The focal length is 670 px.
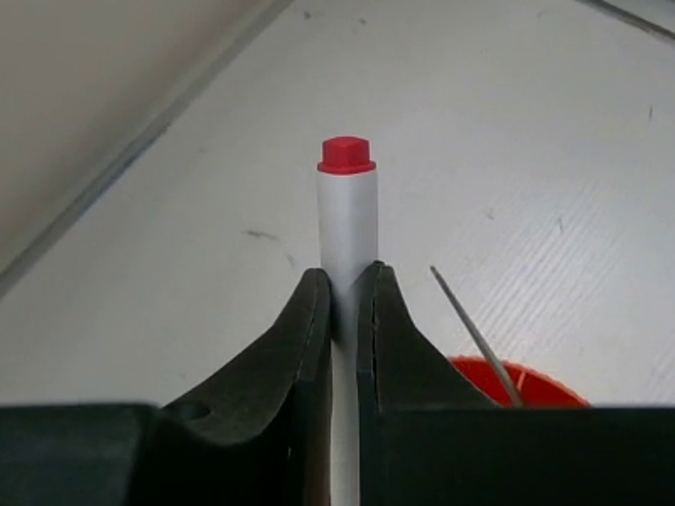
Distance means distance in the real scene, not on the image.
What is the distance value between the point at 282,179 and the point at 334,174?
331 mm

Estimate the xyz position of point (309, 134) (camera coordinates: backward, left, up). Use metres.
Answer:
(-0.459, 0.019, 0.082)

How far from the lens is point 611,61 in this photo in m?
0.415

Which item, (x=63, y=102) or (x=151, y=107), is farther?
(x=151, y=107)

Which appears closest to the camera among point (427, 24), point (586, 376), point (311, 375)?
point (311, 375)

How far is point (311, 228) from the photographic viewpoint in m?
0.431

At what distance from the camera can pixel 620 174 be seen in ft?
1.270

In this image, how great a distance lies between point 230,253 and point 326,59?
15.8 cm

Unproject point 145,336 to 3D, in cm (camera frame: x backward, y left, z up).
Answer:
(-43.6, 12.1, -5.2)

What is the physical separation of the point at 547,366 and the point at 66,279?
32.2 centimetres

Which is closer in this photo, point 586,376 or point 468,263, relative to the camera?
point 586,376

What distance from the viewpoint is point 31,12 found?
39.4 centimetres

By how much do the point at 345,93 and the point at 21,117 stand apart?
0.212 meters

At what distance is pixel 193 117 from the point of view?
494 mm

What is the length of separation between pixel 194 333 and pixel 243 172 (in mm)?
113

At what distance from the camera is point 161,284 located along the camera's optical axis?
17.61 inches

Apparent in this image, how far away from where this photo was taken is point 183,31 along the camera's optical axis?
48.6cm

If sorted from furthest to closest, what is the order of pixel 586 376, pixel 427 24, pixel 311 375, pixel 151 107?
pixel 151 107 > pixel 427 24 > pixel 586 376 > pixel 311 375

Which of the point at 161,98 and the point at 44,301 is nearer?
the point at 44,301

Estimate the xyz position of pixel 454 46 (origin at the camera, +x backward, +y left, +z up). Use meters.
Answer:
(-0.452, -0.082, 0.144)

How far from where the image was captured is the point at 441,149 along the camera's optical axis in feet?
1.399

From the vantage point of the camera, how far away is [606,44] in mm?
421

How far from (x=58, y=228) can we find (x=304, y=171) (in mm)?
188
